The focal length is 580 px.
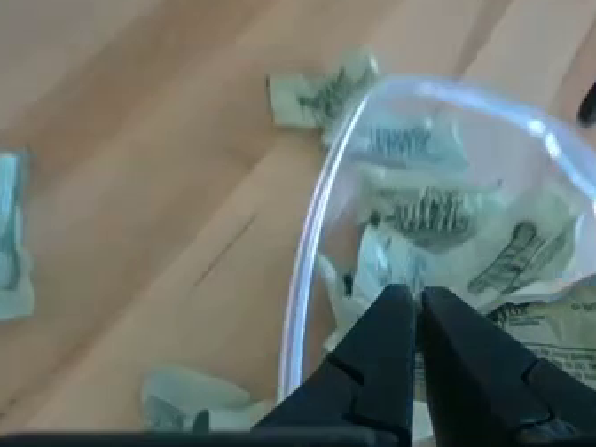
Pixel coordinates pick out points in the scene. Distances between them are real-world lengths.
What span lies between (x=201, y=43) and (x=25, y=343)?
0.437 feet

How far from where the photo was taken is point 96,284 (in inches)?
7.31

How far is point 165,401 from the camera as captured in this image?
168mm

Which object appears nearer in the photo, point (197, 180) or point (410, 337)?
point (410, 337)

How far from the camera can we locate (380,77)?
9.98 inches

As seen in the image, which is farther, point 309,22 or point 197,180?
point 309,22

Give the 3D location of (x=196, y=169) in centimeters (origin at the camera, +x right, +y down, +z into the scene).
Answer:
(-3.6, -1.9, 21.3)

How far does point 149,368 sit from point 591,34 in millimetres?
289

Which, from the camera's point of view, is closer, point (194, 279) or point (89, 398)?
point (89, 398)

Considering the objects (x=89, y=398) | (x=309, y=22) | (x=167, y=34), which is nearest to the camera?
(x=89, y=398)

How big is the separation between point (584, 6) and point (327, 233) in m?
0.234

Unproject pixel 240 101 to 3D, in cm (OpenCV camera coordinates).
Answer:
(-2.2, -4.8, 23.2)

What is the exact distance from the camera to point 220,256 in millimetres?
198

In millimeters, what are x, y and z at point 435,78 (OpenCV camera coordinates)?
(64, -67, 261)

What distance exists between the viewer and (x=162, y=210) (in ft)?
0.663

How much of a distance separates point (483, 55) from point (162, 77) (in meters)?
0.153

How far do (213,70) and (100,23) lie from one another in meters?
0.047

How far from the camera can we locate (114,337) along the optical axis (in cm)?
17.9

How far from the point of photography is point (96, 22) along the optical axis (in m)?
0.238

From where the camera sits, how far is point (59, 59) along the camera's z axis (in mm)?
225

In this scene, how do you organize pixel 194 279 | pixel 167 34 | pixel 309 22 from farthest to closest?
pixel 309 22, pixel 167 34, pixel 194 279

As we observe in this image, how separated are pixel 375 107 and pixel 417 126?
0.78 inches

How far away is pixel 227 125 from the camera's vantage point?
22.5cm
